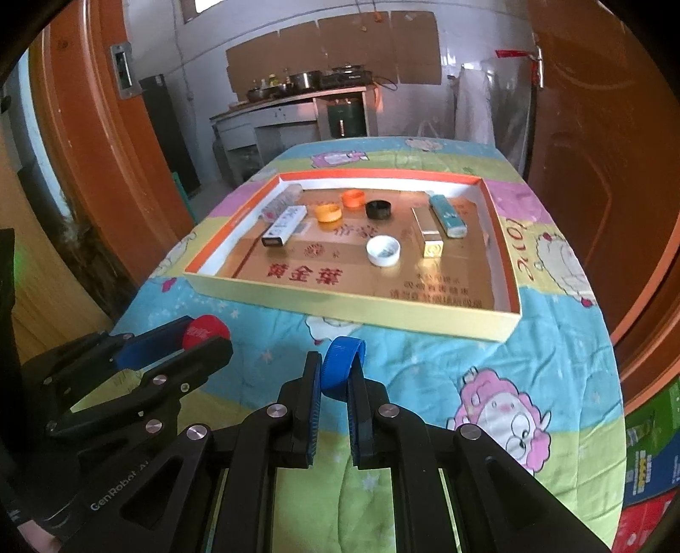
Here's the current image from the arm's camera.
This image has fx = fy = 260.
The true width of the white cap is three centimetres.
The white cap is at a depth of twenty-four centimetres.
